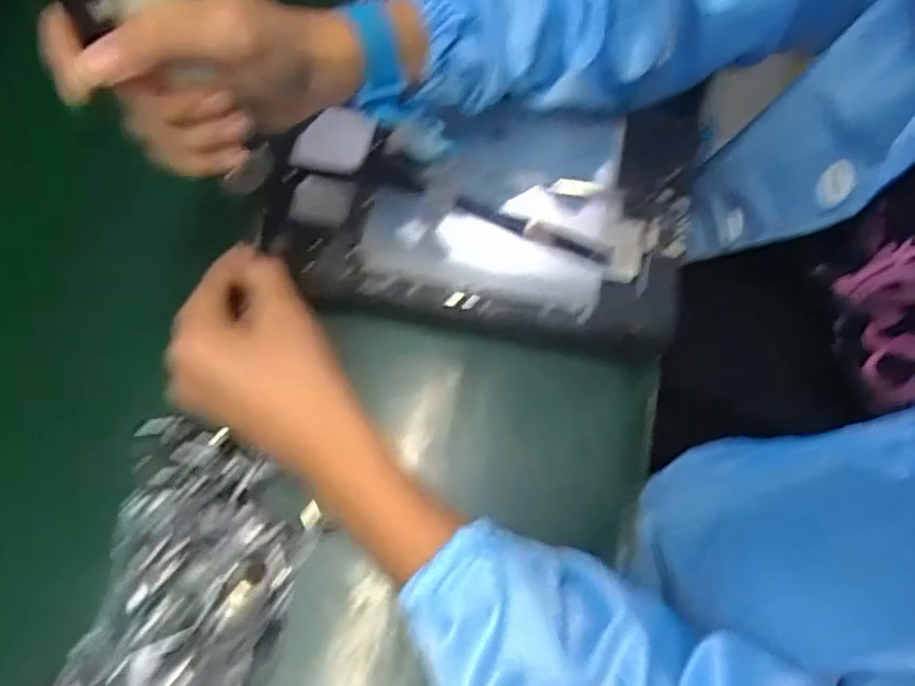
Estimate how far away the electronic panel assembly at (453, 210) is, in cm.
44.4
